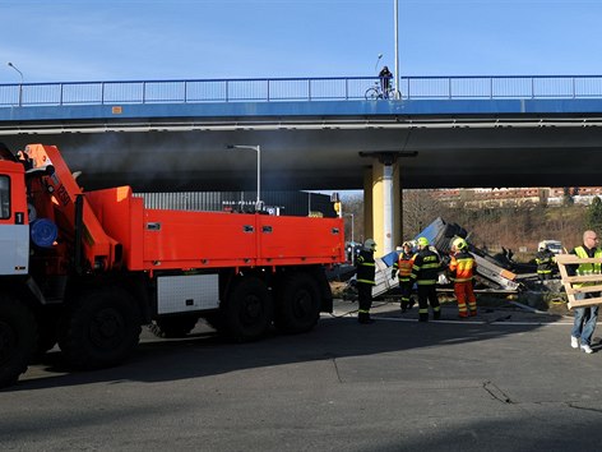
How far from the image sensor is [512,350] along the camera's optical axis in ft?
32.3

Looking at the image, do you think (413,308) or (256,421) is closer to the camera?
(256,421)

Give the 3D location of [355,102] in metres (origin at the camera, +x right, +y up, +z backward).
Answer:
(2.17, 4.93, -24.47)

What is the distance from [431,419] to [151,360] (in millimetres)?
4949

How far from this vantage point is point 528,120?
79.2 ft

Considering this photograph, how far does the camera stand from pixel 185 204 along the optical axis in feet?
173

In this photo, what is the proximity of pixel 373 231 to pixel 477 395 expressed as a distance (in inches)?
921

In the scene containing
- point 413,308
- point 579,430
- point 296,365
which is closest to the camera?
point 579,430

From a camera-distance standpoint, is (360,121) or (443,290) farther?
(360,121)

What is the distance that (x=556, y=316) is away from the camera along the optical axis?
14273 millimetres

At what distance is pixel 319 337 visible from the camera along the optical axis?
456 inches

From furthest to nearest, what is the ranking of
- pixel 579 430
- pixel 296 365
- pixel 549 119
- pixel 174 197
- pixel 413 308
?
pixel 174 197, pixel 549 119, pixel 413 308, pixel 296 365, pixel 579 430

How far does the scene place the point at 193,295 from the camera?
10.0m

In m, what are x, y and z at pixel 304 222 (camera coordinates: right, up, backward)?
(0.06, 0.06, -12.19)

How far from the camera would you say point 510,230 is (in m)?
77.9

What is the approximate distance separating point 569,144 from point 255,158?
1377 cm

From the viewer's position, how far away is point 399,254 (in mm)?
17055

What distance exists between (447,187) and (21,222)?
105ft

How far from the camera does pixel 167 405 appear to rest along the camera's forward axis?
668cm

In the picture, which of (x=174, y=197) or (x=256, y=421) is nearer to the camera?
(x=256, y=421)

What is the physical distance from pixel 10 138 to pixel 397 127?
1564 centimetres

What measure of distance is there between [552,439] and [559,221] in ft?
258

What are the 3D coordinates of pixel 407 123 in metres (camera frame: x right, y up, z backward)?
(4.29, 4.13, -24.58)
